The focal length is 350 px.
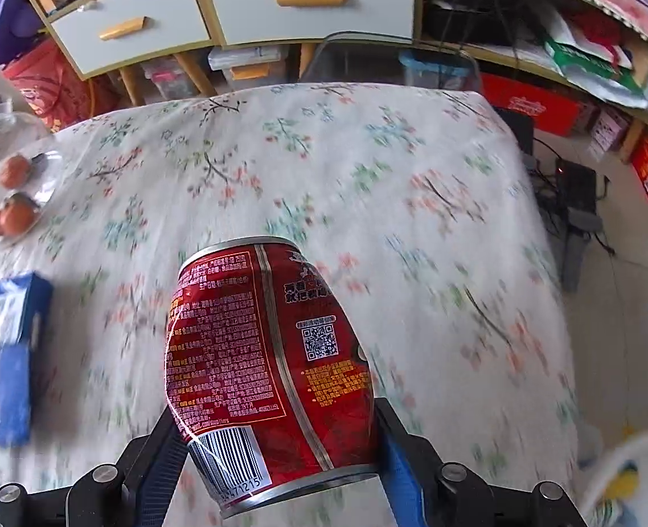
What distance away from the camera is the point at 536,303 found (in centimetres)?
19.0

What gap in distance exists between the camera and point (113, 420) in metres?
0.17

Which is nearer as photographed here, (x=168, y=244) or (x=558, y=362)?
(x=558, y=362)

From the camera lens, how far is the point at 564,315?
0.19m

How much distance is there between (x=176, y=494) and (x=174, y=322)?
121 mm

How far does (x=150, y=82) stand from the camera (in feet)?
2.60

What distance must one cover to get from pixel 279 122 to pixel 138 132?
136mm

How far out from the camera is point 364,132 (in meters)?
0.26

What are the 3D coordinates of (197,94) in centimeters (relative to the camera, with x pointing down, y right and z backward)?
(-48.5, -33.1, -85.6)

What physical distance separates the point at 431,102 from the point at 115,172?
0.922ft

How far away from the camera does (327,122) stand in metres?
0.27

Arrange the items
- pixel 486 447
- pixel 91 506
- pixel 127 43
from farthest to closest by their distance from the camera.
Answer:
pixel 127 43 → pixel 486 447 → pixel 91 506

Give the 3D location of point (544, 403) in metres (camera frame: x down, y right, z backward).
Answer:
(0.073, 0.131, -0.162)

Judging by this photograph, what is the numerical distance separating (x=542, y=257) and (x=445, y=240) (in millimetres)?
72

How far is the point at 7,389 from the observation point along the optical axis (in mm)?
153

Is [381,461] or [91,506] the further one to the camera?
[381,461]

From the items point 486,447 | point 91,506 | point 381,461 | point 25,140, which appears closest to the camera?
point 91,506

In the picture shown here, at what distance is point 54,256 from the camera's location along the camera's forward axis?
224 millimetres

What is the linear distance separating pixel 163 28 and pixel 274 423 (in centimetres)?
77.7

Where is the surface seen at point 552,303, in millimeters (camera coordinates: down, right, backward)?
(19, 148, -190)

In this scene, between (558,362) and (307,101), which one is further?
(307,101)

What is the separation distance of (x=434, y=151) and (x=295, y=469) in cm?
23.6

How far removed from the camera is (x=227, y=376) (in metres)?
0.10
